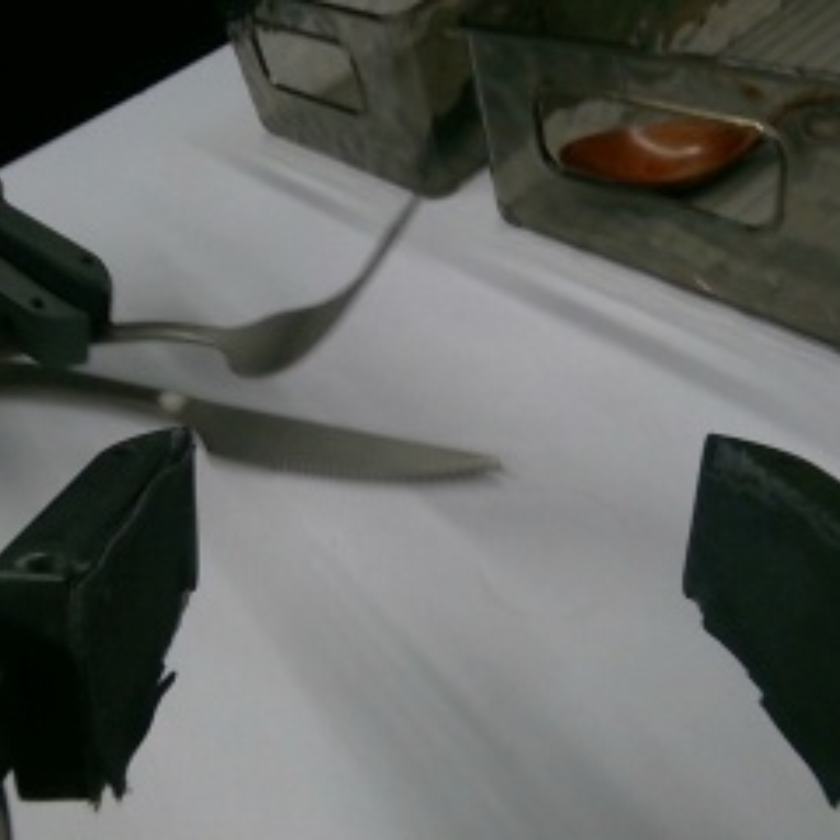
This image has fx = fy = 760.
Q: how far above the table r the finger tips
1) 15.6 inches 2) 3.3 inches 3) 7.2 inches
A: 2
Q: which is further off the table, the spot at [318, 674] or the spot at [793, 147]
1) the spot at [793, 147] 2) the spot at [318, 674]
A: 1
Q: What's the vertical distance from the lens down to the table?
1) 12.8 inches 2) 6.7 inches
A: 2
